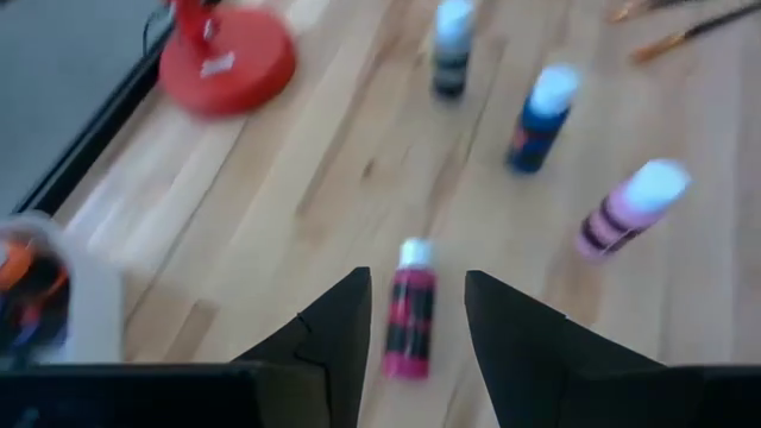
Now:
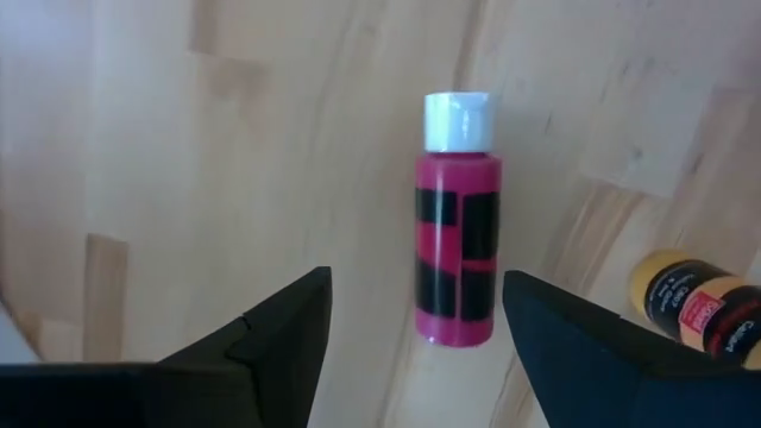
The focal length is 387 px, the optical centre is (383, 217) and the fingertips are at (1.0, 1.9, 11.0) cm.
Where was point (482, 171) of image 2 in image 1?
[426, 277]
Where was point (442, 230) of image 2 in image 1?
[404, 303]
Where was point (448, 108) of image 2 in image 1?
[413, 247]
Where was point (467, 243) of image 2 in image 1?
[416, 311]
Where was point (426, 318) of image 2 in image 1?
[390, 359]
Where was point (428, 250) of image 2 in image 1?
[395, 315]
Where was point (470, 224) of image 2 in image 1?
[418, 302]
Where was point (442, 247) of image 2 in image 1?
[403, 313]
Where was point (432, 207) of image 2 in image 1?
[399, 293]
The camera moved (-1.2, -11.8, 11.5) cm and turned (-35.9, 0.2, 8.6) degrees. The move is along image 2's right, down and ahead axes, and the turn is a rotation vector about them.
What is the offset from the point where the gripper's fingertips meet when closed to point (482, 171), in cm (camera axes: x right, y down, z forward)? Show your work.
Same point in image 1: (426, 277)
Lens distortion: small
Without the rotation = (426, 277) rotated by (35.9, -0.2, -8.6) degrees = (419, 12)
Parallax in y = 12 - 171 = -159 px
Pixels from centre = 12 - 217 = -205 px
Depth = (focal length · move down - pixels from centre · move ahead) / parallax = (387 · (-11.8) - (-205) · 11.5) / (-159) = (-4566.6 - (-2357.5)) / (-159) = -2209.1 / (-159) = 13.9 cm
Right of the camera = (x - centre x) · depth / focal length = (482 - 383) · 13.9 / 387 = 3.6 cm
Down from the camera = (y - centre y) · depth / focal length = (171 - 217) · 13.9 / 387 = -1.7 cm
Offset = (right, down, depth) - fingertips = (3.6, -1.7, 13.9) - (1.0, 1.9, 11.0) = (2.6, -3.6, 2.9) cm
Is that point where the fingertips would close? no
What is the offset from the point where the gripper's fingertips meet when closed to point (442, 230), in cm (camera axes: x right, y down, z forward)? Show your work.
Same point in image 1: (404, 303)
Lens distortion: small
Without the rotation = (404, 303) rotated by (35.9, -0.2, -8.6) degrees = (398, 46)
Parallax in y = 46 - 230 = -184 px
Pixels from centre = 46 - 217 = -171 px
Depth = (focal length · move down - pixels from centre · move ahead) / parallax = (387 · (-11.8) - (-171) · 11.5) / (-184) = (-4566.6 - (-1966.5)) / (-184) = -2600.1 / (-184) = 14.1 cm
Right of the camera = (x - centre x) · depth / focal length = (442 - 383) · 14.1 / 387 = 2.1 cm
Down from the camera = (y - centre y) · depth / focal length = (230 - 217) · 14.1 / 387 = 0.5 cm
Offset = (right, down, depth) - fingertips = (2.1, 0.5, 14.1) - (1.0, 1.9, 11.0) = (1.1, -1.4, 3.1) cm
Is that point where the fingertips would close? no
